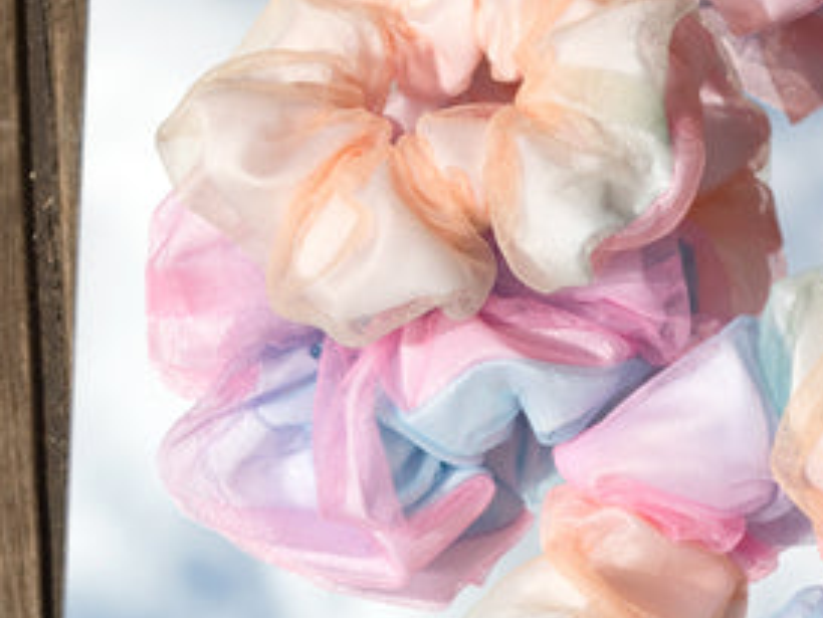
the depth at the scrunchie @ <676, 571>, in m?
Approximately 0.634 m.
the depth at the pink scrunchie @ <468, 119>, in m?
Approximately 0.632 m.
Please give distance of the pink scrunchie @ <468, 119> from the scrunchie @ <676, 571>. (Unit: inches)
Just about 3.7 in.
